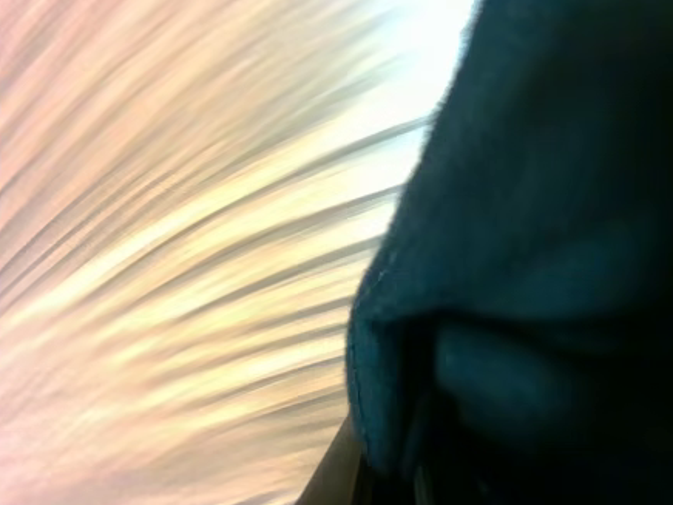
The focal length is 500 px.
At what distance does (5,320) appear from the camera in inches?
6.75

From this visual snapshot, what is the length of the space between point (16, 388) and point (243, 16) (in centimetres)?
14.8

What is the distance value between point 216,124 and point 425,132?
4.8cm

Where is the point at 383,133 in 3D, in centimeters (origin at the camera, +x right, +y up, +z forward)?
(0.9, 2.2, 9.3)

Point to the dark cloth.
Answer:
(644,204)

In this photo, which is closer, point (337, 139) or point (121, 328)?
point (337, 139)

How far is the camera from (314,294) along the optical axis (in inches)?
4.28

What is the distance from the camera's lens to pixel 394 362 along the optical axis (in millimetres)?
97

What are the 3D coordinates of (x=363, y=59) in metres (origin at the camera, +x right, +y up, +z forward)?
(0.005, 0.035, 0.091)

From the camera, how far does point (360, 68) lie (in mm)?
92

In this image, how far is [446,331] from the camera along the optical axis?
0.096 metres

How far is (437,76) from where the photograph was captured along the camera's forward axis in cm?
8.5

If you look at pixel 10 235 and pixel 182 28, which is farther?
pixel 10 235

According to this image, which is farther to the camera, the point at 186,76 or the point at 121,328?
the point at 121,328

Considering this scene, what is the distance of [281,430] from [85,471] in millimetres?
86

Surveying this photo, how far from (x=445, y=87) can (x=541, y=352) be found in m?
0.051

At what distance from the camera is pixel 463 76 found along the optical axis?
86 millimetres

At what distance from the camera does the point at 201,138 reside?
115mm
